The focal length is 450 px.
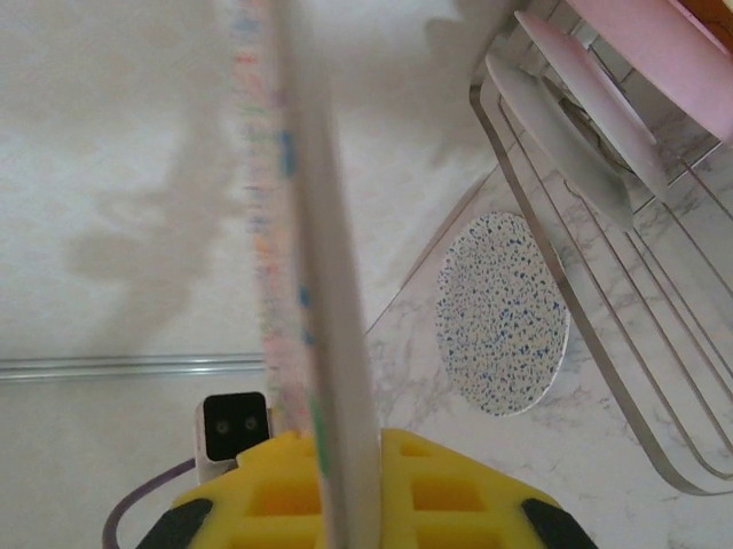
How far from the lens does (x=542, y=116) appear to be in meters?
0.301

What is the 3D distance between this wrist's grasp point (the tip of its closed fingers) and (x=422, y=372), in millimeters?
676

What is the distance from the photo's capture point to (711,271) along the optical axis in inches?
13.75

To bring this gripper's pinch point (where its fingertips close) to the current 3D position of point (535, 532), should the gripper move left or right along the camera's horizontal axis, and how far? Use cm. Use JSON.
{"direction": "right", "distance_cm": 2.1}

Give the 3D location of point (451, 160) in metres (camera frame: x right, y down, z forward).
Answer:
(0.107, -0.148, 0.565)

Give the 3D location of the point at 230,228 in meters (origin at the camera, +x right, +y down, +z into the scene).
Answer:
(-0.177, -0.065, 0.588)

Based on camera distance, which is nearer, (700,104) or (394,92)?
(700,104)

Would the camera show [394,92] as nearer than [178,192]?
Yes

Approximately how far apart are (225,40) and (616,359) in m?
0.454

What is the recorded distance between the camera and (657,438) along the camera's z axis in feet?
1.257

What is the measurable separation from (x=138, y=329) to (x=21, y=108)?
46.2cm

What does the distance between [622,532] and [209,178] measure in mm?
548

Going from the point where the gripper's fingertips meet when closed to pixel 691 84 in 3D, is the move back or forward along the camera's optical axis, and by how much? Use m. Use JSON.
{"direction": "forward", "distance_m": 0.131}

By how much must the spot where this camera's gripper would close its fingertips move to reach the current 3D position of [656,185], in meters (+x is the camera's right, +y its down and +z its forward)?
(0.190, -0.097, 0.200)

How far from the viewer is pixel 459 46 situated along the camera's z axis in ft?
1.413

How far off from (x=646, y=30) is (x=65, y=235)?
59.6 cm

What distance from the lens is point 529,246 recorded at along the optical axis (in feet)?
1.665

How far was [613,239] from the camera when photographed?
0.430m

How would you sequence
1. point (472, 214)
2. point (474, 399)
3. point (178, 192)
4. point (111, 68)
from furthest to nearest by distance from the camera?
point (472, 214)
point (474, 399)
point (178, 192)
point (111, 68)

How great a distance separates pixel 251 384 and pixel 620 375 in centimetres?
73.3

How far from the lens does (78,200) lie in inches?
19.49

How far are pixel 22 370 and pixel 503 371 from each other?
2.685 ft

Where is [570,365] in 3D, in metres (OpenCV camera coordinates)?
(0.215, 0.092, 0.471)

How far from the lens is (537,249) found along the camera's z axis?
0.497 metres

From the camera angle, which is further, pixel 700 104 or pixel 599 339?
pixel 599 339

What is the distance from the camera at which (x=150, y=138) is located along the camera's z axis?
17.55 inches

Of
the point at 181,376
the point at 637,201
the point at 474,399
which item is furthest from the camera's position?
the point at 181,376
